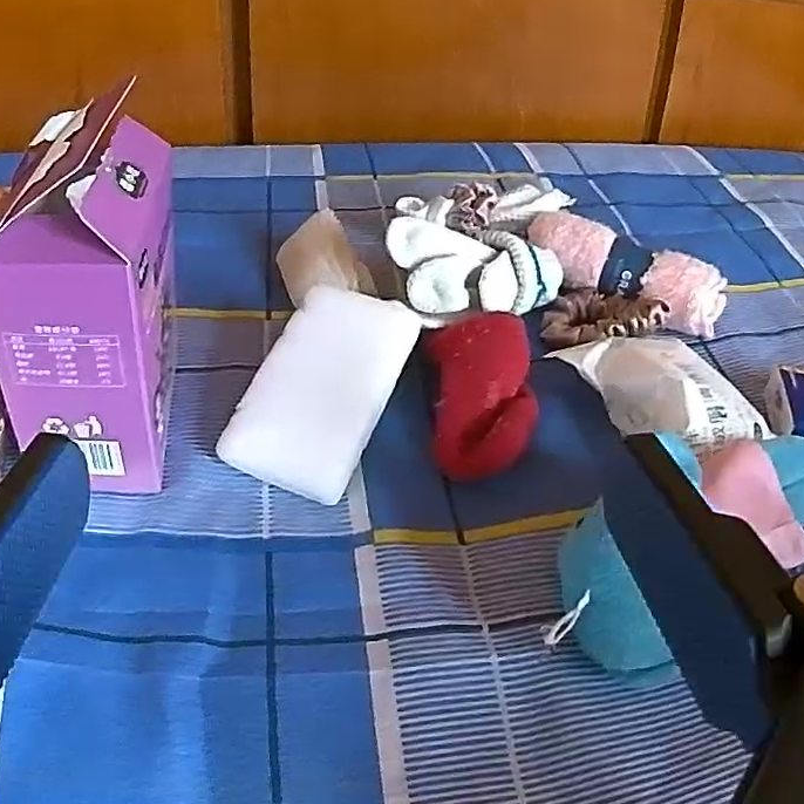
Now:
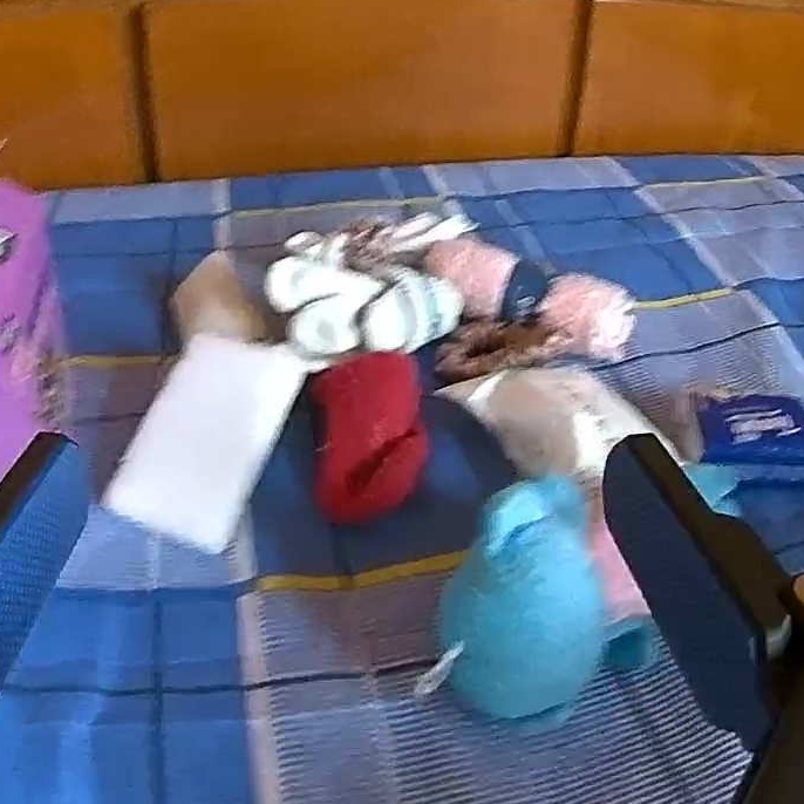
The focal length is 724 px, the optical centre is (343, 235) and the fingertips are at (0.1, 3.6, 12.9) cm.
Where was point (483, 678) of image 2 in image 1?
[607, 630]
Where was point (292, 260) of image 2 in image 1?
[405, 220]
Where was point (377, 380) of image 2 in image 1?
[492, 340]
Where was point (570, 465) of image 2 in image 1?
[680, 429]
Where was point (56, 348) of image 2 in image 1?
[171, 294]
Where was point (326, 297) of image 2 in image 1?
[441, 256]
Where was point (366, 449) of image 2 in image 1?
[480, 407]
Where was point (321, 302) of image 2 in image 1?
[437, 262]
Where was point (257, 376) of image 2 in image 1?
[375, 330]
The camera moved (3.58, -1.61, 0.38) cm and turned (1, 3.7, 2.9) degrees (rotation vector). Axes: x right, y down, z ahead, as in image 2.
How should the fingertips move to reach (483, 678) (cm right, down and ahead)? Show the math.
In image 1: (607, 630)
Lens distortion: too large to triangulate
Depth ~ 19.9 cm
Right of the camera ~ 4.5 cm
Down from the camera ~ 14.3 cm
Offset = (right, down, depth) - fingertips = (4.5, 14.3, 19.9) - (0.1, 3.6, 12.9) = (4.4, 10.7, 7.0) cm
Would closing now pinch that exact spot? no
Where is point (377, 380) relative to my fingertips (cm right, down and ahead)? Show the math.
In image 1: (492, 340)
Lens distortion: small
Corrected for the turn = (492, 340) rotated by (-1, -3.7, -2.9) degrees = (450, 345)
Disparity in x = 450 - 377 = 73 px
Pixels from centre = 450 - 343 = 107 px
Depth = (focal length * move right - pixels from centre * move ahead) / disparity = (724 * 3.58 - 107 * 0.38) / 73 = (2591.92 - 40.66) / 73 = 2551.26 / 73 = 34.9 cm
Right of the camera = (x - centre x) * depth / focal length = (377 - 343) * 34.9 / 724 = 1.6 cm
Down from the camera = (y - centre y) * depth / focal length = (380 - 235) * 34.9 / 724 = 7.0 cm
Offset = (right, down, depth) - fingertips = (1.6, 7.0, 34.9) - (0.1, 3.6, 12.9) = (1.5, 3.4, 22.0) cm
Would closing now pinch that exact spot? no
